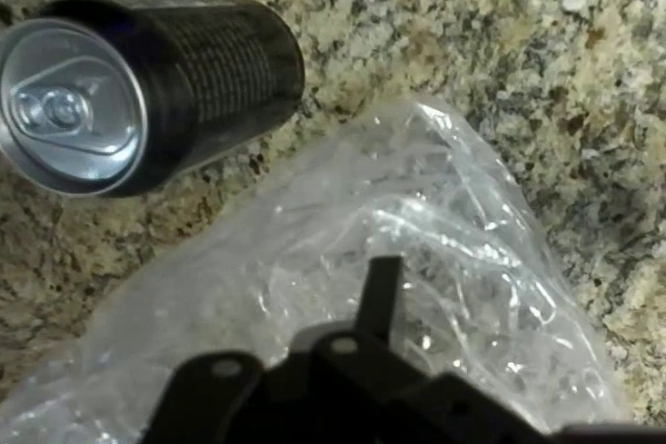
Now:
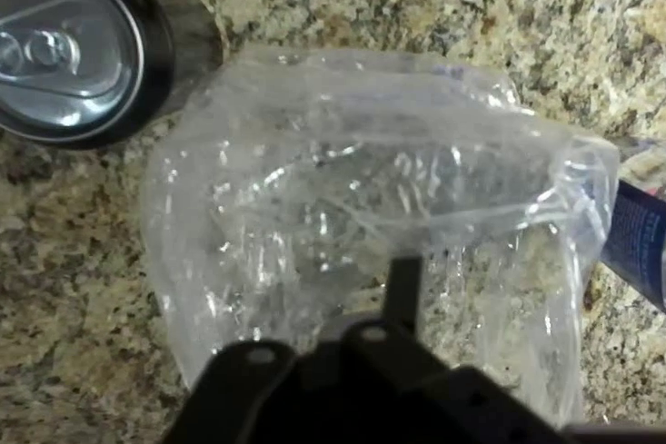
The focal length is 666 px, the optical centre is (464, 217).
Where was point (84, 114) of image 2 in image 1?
[102, 170]
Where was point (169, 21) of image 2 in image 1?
[192, 70]
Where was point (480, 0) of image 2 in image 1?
[585, 9]
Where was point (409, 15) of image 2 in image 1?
[501, 29]
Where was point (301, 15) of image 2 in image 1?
[385, 32]
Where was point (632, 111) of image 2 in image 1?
out of view
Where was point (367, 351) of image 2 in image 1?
on the gripper
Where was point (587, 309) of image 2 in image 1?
out of view
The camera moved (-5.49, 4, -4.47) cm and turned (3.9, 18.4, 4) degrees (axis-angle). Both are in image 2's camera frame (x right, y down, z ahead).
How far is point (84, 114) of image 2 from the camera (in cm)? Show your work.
Same point in image 1: (102, 170)
Lens distortion: small
Without the rotation = (102, 170) rotated by (-3.9, -18.4, -4) degrees = (-249, 250)
Disparity in x = -249 - 84 = -333 px
Pixels from centre = -249 - 464 = -713 px
Depth = (focal length * move right - pixels from centre * move ahead) / disparity = (666 * (-5.49) - (-713) * (-4.47)) / (-333) = (-3656.34 - 3187.11) / (-333) = -6843.45 / (-333) = 20.6 cm
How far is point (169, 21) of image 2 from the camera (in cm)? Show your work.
Same point in image 1: (192, 70)
Lens distortion: small
Without the rotation = (192, 70) rotated by (-3.9, -18.4, -4) degrees = (-112, 122)
Disparity in x = -112 - 169 = -281 px
Pixels from centre = -112 - 464 = -576 px
Depth = (focal length * move right - pixels from centre * move ahead) / disparity = (666 * (-5.49) - (-576) * (-4.47)) / (-281) = (-3656.34 - 2574.72) / (-281) = -6231.06 / (-281) = 22.2 cm
